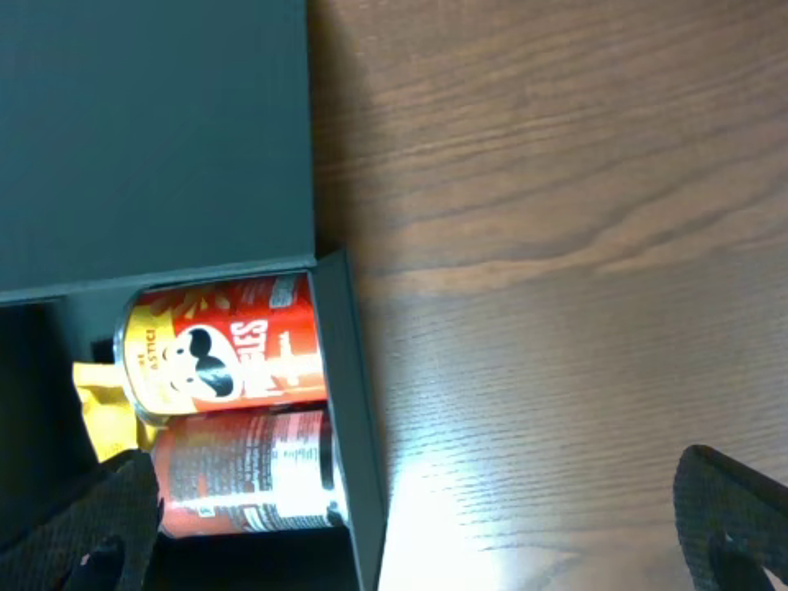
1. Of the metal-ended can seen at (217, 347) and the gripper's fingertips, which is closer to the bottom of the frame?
The gripper's fingertips are closer to the bottom edge than the metal-ended can seen at (217, 347).
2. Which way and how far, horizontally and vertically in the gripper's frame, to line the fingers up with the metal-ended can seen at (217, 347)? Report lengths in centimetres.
The in-plane displacement from the gripper axis to the metal-ended can seen at (217, 347) amounts to 9 cm to the left and 6 cm down.
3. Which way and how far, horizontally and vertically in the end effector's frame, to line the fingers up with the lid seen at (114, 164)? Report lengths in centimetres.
The in-plane displacement from the gripper axis to the lid seen at (114, 164) amounts to 14 cm to the left and 2 cm up.
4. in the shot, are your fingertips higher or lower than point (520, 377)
In the shot, the fingertips appear lower than point (520, 377).
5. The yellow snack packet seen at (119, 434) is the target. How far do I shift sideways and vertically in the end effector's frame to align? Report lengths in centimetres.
It's 17 cm to the left and 13 cm down.
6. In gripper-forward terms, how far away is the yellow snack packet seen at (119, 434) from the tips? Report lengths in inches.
Still 7 in.
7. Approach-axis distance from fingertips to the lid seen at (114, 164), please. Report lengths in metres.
Still 0.18 m.
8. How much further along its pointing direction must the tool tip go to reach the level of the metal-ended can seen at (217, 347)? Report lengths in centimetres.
14 cm or so.
